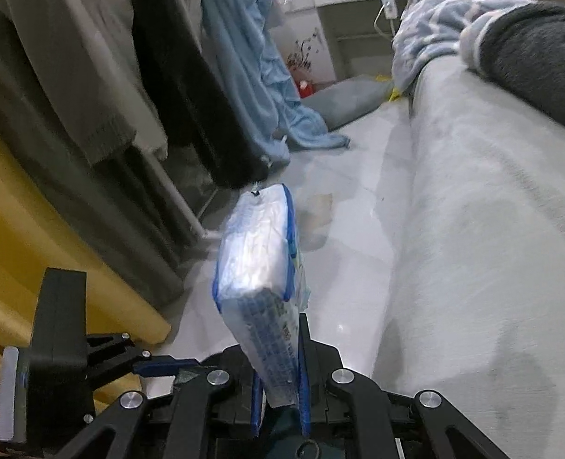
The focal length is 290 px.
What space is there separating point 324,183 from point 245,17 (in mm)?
617

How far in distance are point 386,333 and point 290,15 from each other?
1.523 m

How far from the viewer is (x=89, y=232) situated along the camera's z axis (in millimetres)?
540

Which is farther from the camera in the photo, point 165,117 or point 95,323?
point 95,323

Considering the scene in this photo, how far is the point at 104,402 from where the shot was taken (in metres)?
0.508

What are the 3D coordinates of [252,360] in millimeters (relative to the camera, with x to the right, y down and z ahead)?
(-9, 37, 75)

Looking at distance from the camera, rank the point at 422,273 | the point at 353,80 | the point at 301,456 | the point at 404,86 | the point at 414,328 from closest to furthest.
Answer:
the point at 414,328
the point at 422,273
the point at 301,456
the point at 404,86
the point at 353,80

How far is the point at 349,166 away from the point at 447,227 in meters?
0.818

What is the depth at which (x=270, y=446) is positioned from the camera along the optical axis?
1.421 feet

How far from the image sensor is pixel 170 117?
0.477 m

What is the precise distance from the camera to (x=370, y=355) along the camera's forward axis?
1.719ft

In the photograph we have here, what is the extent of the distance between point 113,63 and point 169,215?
1.643 feet

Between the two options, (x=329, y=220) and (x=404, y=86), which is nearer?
(x=404, y=86)

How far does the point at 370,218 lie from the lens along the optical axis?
0.779 m

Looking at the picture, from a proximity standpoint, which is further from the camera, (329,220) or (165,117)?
(329,220)

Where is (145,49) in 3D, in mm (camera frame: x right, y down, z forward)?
(-234, -318, 382)

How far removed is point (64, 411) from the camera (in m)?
0.083

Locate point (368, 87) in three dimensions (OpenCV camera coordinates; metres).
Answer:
(0.418, -0.696, 1.228)

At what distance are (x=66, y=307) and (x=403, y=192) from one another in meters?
0.857

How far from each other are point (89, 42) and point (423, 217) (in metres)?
0.509

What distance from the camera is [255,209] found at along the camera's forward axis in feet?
0.268

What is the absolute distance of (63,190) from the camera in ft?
1.533

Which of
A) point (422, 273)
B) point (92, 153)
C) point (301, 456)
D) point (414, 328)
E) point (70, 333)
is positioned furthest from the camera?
point (301, 456)
